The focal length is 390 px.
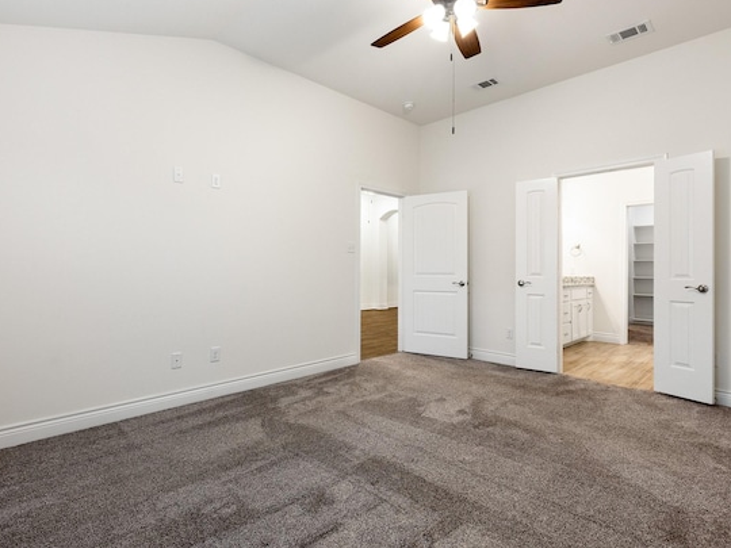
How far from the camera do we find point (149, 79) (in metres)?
2.99

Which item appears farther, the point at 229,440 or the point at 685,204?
the point at 685,204

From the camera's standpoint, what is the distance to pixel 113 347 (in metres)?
2.85

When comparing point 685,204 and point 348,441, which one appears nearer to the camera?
point 348,441

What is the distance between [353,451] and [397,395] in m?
1.11

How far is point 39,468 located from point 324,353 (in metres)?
2.48

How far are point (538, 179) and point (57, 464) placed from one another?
4730 mm

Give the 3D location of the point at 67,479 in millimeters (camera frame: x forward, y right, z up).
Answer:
(2091, -1601, -1102)

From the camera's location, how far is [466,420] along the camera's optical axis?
2908mm

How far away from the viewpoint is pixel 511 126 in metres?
4.55

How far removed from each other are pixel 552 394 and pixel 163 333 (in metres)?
3.34

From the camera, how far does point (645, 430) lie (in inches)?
108

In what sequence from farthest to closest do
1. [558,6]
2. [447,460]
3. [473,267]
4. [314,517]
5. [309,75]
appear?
[473,267] > [309,75] > [558,6] > [447,460] > [314,517]

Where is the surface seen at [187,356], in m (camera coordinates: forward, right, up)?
(3.22, -1.47, -0.68)

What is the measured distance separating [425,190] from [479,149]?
0.89 metres

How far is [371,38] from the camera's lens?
10.7 ft

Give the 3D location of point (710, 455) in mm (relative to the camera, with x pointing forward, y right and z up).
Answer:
(2393, 2051, -1080)

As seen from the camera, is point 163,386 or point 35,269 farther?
point 163,386

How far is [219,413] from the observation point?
3.02 metres

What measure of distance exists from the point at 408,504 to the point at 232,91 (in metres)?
3.44

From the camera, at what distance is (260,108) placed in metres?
3.67

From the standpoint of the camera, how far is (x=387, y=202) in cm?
1001

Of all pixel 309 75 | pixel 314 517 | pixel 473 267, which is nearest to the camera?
pixel 314 517
